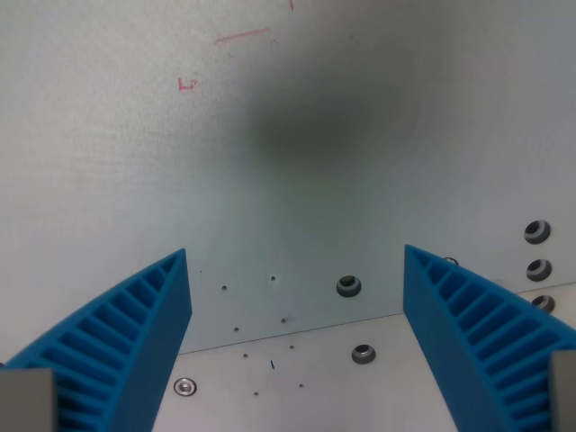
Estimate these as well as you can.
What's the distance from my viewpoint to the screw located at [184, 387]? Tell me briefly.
Close to 43.8 cm.
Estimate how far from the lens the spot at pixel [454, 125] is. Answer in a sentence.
It's 35.4 cm away.
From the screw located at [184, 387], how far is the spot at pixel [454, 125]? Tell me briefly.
Roughly 28.4 cm.
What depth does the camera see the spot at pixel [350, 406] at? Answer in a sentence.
The depth is 45.0 cm.
